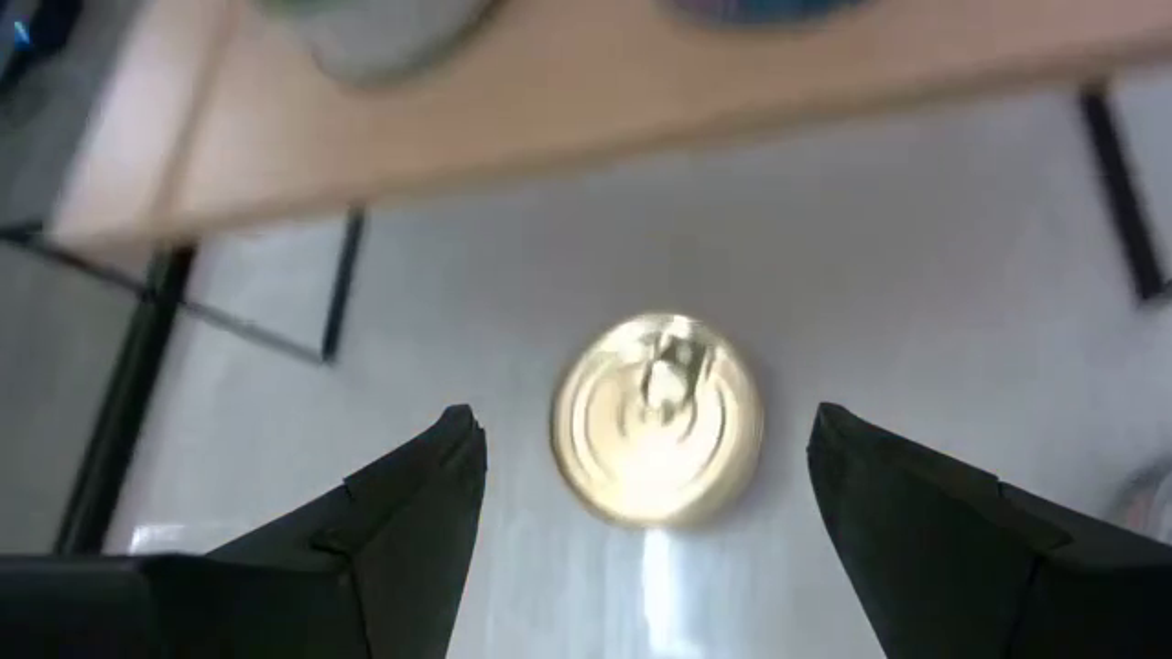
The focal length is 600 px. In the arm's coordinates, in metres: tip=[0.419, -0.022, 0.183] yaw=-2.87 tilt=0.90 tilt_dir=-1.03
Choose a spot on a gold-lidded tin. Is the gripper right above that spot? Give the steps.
Gold-lidded tin: pixel (656, 401)
Spot straight below the gripper: (748, 564)
Gap right in the picture ≈ -0.032 m
Gap up in the picture ≈ 0.073 m
Picture right, in the arm's axes = (cos(yaw), sin(yaw)) = (cos(-2.87), sin(-2.87)) = (-0.963, -0.268)
Picture up, in the arm's axes = (-sin(yaw), cos(yaw)) = (0.268, -0.963)
Move = gap right × picture right + gap up × picture up = -0.032 × (-0.963, -0.268) + 0.073 × (0.268, -0.963) = (0.050, -0.062) m
New position = tip + move = (0.419, -0.022) + (0.050, -0.062) = (0.469, -0.084) m
Length of the move = √(0.050² + (-0.062)²) = 0.080 m
Lined up (within 0.02 m)? 0.080 ≥ 0.02, so no
